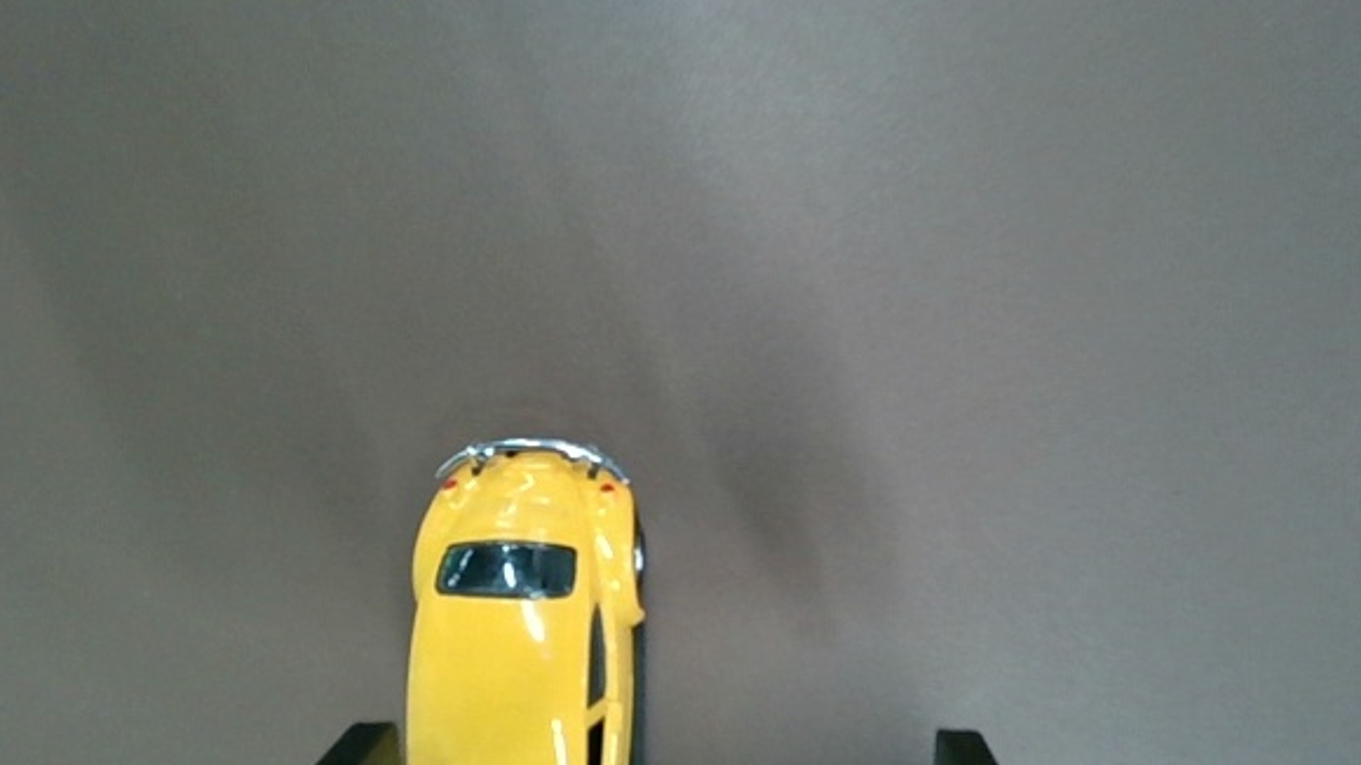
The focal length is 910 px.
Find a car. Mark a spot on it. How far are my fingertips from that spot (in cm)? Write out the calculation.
Where the fingertips would meet: at (675, 749), depth ≈ 16.4 cm
Car: at (529, 562), depth ≈ 16.6 cm
Forward = object depth − fingertip depth = 16.6 − 16.4 = 0.2 cm
Right of the fingertips ≈ -2.7 cm
Down from the fingertips ≈ -3.4 cm
Distance = √(forward² + right² + down²) = √(0.2² + (-2.7)² + (-3.4)²) = 4.3 cm
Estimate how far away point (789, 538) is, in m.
0.202
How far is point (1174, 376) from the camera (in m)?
0.199
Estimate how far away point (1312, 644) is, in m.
0.201
